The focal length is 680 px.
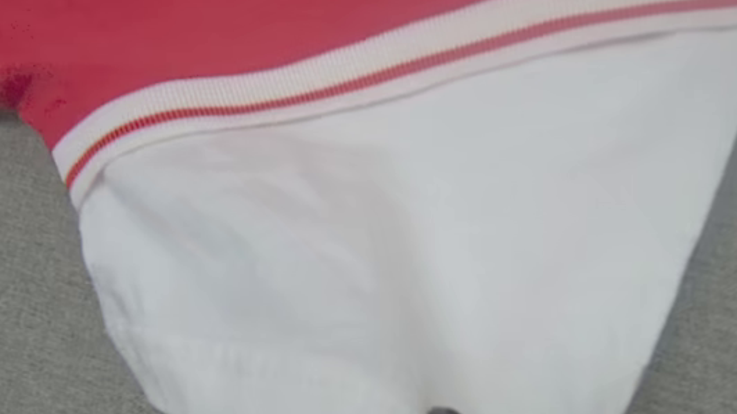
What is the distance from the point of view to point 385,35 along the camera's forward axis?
162mm

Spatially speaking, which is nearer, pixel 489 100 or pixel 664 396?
pixel 664 396

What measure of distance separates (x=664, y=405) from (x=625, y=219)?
36mm

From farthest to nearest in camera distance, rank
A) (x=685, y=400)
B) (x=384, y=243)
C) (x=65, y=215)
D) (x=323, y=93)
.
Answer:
(x=65, y=215), (x=323, y=93), (x=384, y=243), (x=685, y=400)

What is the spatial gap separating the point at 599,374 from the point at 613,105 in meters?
0.054

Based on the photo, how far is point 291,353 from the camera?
0.130m

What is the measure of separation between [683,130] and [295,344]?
0.085 meters

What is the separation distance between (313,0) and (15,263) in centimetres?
10.5

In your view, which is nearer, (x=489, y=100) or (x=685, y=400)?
(x=685, y=400)

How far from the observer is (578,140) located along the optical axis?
0.141 m

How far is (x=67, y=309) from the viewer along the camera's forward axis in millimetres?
179

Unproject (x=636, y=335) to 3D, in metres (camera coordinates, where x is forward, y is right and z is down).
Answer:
(0.123, 0.050, 0.023)

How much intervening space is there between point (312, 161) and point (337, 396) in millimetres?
54

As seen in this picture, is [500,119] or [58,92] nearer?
[500,119]

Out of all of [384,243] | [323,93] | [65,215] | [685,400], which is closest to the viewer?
[685,400]

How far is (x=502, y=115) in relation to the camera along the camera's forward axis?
14.9 centimetres

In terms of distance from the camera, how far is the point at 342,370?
0.123 m

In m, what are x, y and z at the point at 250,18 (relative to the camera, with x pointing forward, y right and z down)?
(0.176, -0.027, -0.042)

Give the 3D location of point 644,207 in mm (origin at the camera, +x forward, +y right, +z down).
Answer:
(131, 53, 0)

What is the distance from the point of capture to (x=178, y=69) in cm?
17.1

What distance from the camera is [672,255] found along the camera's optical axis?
0.415 feet

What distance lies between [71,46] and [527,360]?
5.45 inches

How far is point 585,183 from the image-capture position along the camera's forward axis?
0.137m
